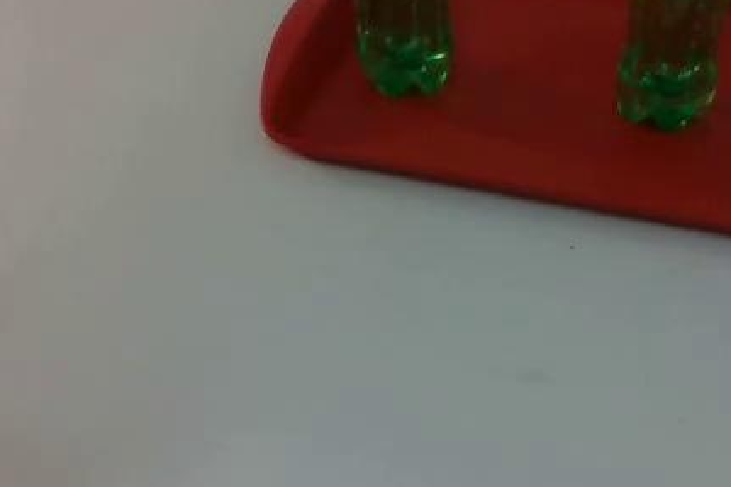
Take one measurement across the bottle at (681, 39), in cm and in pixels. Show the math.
Real size: about 5.2 cm
Edges: (630, 34), (718, 43)
Apparent size = sqrt((718 - 630)^2 + (43 - 34)^2) = 88 px
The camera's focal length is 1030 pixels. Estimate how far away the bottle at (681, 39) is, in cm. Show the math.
Distance = focal length * real size / apparent size = 1030 * 5.2 / 88 = 60.9 cm
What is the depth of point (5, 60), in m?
0.72
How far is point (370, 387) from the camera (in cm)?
52.1
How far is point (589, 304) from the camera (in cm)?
55.7
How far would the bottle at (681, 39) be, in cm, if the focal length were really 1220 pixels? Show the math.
Distance = focal length * real size / apparent size = 1220 * 5.2 / 88 = 72.1 cm
